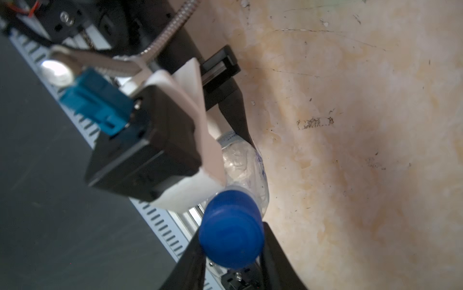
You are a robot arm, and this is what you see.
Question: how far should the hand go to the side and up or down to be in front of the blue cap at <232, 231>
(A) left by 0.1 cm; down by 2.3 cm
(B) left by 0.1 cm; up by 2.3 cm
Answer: B

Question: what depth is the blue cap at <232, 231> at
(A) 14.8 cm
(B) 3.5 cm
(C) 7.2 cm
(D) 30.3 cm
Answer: C

